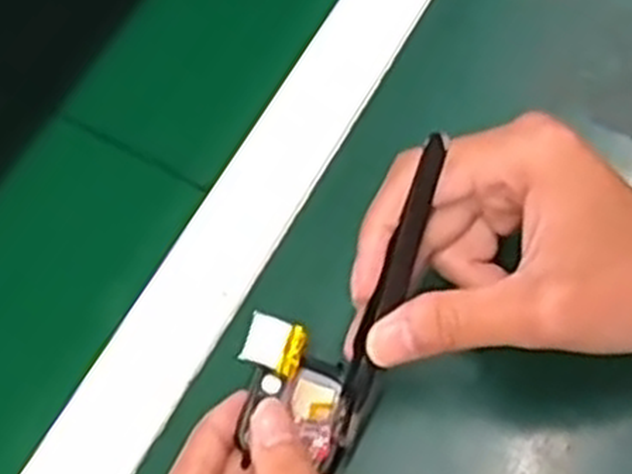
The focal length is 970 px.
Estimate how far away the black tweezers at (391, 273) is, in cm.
34.8
